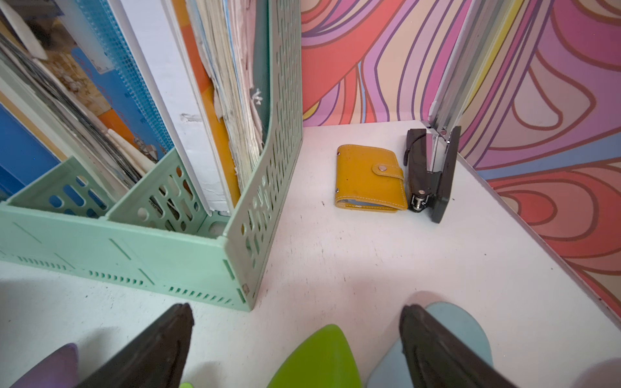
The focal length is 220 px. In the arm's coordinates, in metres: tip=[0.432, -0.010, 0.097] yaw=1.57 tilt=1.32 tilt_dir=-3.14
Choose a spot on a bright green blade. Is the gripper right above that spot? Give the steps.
Bright green blade: pixel (316, 359)
Where the gripper would land: (302, 369)
Offset right in the image ≈ 0.010 m
Offset up in the image ≈ 0.005 m
Image right, in the arm's axes = (cos(yaw), sin(yaw)) = (cos(1.57), sin(1.57)) = (0.001, 1.000)
Image up, in the arm's axes = (-sin(yaw), cos(yaw)) = (-1.000, 0.001)
Move = offset right × image right + offset up × image up = 0.010 × (0.001, 1.000) + 0.005 × (-1.000, 0.001) = (-0.005, 0.010) m
Goal = tip + move = (0.432, -0.010) + (-0.005, 0.010) = (0.427, 0.000) m
Distance to move = √((-0.005)² + 0.010²) = 0.011 m
Lined up (within 0.02 m)? 0.011 < 0.02, so yes
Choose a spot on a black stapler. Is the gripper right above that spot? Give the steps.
Black stapler: pixel (430, 175)
Where the gripper would land: (302, 369)
Offset right in the image ≈ 0.162 m
Offset up in the image ≈ 0.186 m
Image right, in the arm's axes = (cos(yaw), sin(yaw)) = (cos(1.57), sin(1.57)) = (0.001, 1.000)
Image up, in the arm's axes = (-sin(yaw), cos(yaw)) = (-1.000, 0.001)
Move = offset right × image right + offset up × image up = 0.162 × (0.001, 1.000) + 0.186 × (-1.000, 0.001) = (-0.186, 0.162) m
Goal = tip + move = (0.432, -0.010) + (-0.186, 0.162) = (0.246, 0.152) m
Distance to move = √((-0.186)² + 0.162²) = 0.247 m
Lined up (within 0.02 m)? 0.247 ≥ 0.02, so no
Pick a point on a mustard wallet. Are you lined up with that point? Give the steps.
Mustard wallet: pixel (369, 178)
Where the gripper would land: (302, 369)
Offset right in the image ≈ 0.087 m
Offset up in the image ≈ 0.187 m
Image right, in the arm's axes = (cos(yaw), sin(yaw)) = (cos(1.57), sin(1.57)) = (0.001, 1.000)
Image up, in the arm's axes = (-sin(yaw), cos(yaw)) = (-1.000, 0.001)
Move = offset right × image right + offset up × image up = 0.087 × (0.001, 1.000) + 0.187 × (-1.000, 0.001) = (-0.187, 0.087) m
Goal = tip + move = (0.432, -0.010) + (-0.187, 0.087) = (0.245, 0.077) m
Distance to move = √((-0.187)² + 0.087²) = 0.206 m
Lined up (within 0.02 m)? 0.206 ≥ 0.02, so no
